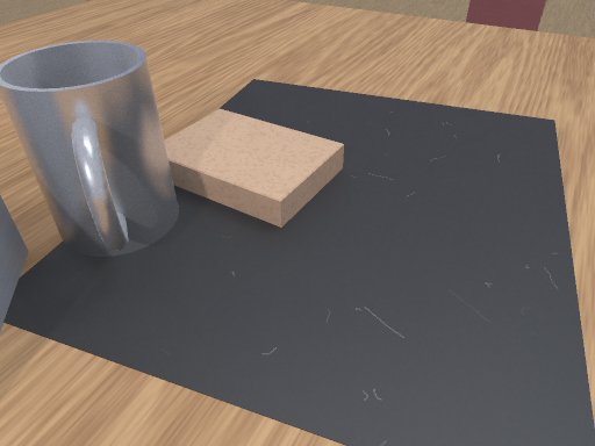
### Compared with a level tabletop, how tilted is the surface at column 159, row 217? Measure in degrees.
90°.

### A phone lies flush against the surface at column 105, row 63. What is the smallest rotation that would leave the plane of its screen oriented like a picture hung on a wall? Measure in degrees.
0°.

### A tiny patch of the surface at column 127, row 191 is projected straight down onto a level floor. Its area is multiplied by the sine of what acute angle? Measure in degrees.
0°.

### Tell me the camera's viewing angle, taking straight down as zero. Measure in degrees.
51°.

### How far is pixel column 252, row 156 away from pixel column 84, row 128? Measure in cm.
12 cm.

